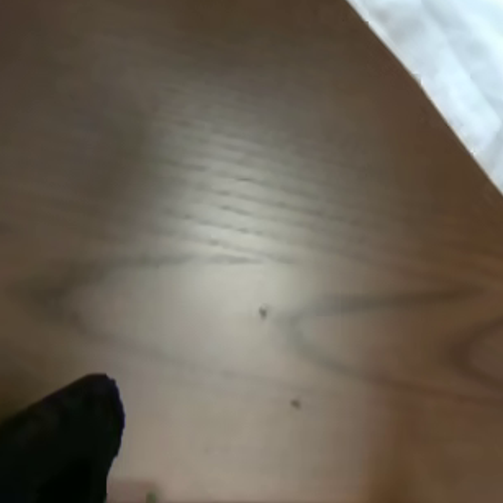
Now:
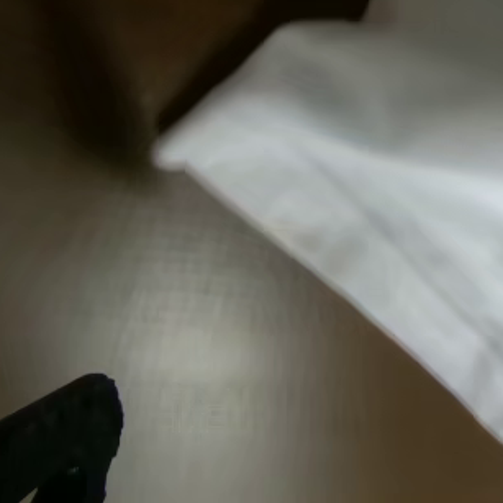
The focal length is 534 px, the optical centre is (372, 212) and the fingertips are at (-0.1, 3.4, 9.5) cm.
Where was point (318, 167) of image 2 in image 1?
out of view
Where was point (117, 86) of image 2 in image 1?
out of view
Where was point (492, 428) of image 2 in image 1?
[500, 188]
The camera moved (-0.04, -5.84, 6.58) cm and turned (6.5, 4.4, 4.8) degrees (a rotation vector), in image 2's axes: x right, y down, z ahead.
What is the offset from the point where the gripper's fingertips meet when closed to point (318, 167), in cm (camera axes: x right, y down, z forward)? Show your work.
Same point in image 1: out of view, so can't triangulate
Estimated depth ≈ 13.6 cm
Right of the camera = (x − centre x) × depth ÷ focal length = (318 − 372) × 13.6 ÷ 534 = -1.4 cm
Down from the camera = (y − centre y) × depth ÷ focal length = (167 − 212) × 13.6 ÷ 534 = -1.1 cm
Offset = (right, down, depth) − fingertips = (-1.4, -1.1, 13.6) − (-0.1, 3.4, 9.5) = (-1.3, -4.5, 4.1) cm
Between the fingers? no
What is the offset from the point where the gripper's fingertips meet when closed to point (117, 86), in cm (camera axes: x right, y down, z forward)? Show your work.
Same point in image 1: out of view, so can't triangulate
Estimated depth ≈ 11.7 cm
Right of the camera = (x − centre x) × depth ÷ focal length = (117 − 372) × 11.7 ÷ 534 = -5.6 cm
Down from the camera = (y − centre y) × depth ÷ focal length = (86 − 212) × 11.7 ÷ 534 = -2.8 cm
Offset = (right, down, depth) − fingertips = (-5.6, -2.8, 11.7) − (-0.1, 3.4, 9.5) = (-5.5, -6.2, 2.2) cm
Between the fingers? no
